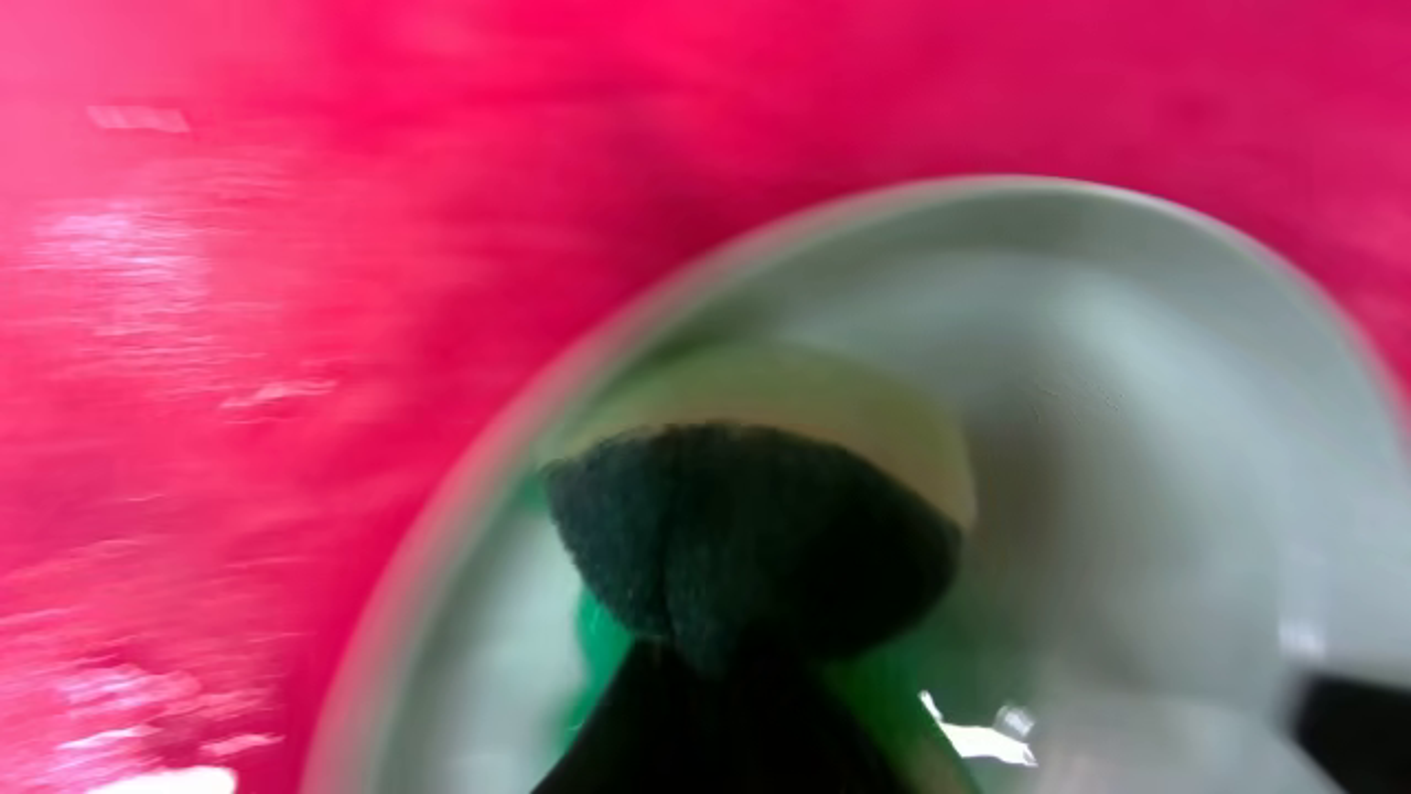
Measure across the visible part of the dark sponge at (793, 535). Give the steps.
Real size ≈ 5.8 cm
Edges: (577, 566), (942, 514)
Size in the image = √((942 − 577)² + (566 − 514)²) = 369 px
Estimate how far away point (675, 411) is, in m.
0.100
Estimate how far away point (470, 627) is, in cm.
9.8
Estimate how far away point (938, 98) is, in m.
0.109
